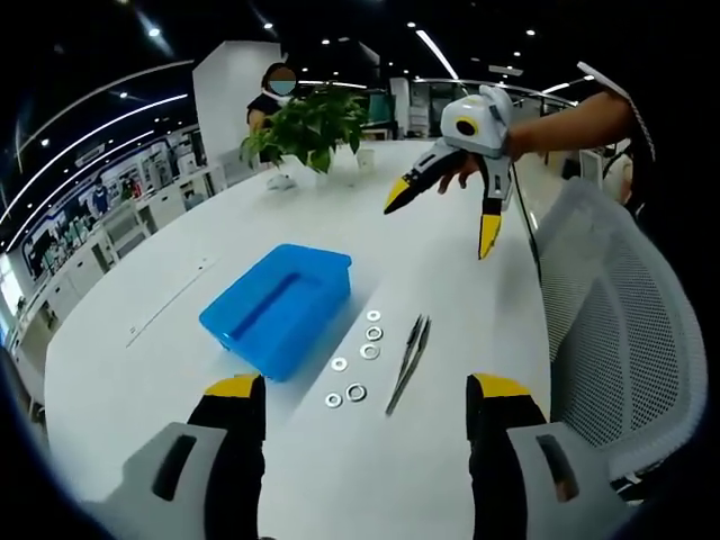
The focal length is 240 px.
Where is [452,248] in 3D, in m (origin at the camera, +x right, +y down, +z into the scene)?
(0.147, -0.039, 0.381)

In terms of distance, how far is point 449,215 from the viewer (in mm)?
482

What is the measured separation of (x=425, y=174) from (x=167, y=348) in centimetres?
43.0

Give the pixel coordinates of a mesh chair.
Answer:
[624, 326]

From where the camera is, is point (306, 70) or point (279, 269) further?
point (306, 70)

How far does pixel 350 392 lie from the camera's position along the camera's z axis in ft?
0.67

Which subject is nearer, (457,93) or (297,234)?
(297,234)

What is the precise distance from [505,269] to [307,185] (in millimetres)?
661

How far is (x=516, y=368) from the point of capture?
194 millimetres

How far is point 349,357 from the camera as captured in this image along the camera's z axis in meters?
0.24

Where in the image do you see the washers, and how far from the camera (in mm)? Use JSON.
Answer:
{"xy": [362, 354], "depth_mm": 236}

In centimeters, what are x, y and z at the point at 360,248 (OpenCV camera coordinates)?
(-0.9, -4.0, 40.4)

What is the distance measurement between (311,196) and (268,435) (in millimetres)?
628

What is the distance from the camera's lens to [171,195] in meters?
1.77

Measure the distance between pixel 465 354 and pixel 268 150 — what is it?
0.72 metres

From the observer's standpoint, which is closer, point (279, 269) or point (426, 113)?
point (279, 269)

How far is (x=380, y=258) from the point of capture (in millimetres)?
374

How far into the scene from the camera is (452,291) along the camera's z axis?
298mm

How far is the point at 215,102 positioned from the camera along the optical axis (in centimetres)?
234.8
